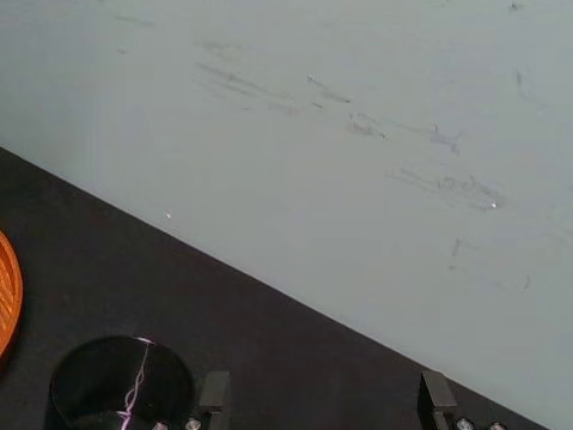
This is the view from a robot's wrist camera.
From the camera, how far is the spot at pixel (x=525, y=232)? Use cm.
Approx. 36 centimeters.

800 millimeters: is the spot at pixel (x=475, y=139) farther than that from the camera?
No.

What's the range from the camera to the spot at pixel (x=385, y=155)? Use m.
Approx. 0.39 meters.

